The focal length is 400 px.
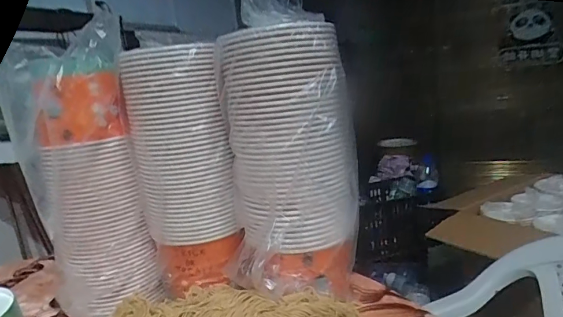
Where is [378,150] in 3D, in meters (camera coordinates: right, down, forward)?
(0.638, -0.051, 2.651)

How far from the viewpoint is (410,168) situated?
2518 millimetres

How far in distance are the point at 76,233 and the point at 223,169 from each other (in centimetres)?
25.6

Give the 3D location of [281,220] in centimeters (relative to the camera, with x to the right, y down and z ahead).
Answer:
(0.0, 8.3, 54.4)

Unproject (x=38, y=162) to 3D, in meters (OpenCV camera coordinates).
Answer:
(-0.368, 0.006, 0.612)

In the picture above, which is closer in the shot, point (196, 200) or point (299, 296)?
point (299, 296)

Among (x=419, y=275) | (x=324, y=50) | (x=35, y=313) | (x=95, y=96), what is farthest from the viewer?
(x=419, y=275)

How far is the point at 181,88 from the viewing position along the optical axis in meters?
0.576

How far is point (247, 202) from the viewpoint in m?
0.567

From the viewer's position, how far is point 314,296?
1.733 ft

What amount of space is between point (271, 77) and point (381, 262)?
1470 mm

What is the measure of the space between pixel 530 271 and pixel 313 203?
0.599 metres

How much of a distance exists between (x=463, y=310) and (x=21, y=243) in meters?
1.301

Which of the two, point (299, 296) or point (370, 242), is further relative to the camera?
point (370, 242)

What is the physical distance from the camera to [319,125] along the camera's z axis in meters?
0.531

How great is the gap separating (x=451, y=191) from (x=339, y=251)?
1.534 meters

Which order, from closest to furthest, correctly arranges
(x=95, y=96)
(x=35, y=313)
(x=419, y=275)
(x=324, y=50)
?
(x=324, y=50) < (x=95, y=96) < (x=35, y=313) < (x=419, y=275)

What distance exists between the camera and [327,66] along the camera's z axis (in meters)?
0.520

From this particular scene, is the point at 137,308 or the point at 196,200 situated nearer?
the point at 137,308

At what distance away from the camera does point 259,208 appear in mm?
553

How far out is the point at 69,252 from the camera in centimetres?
65.3

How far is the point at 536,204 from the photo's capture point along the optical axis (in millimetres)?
1356

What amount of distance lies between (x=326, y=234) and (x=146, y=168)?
29.2cm
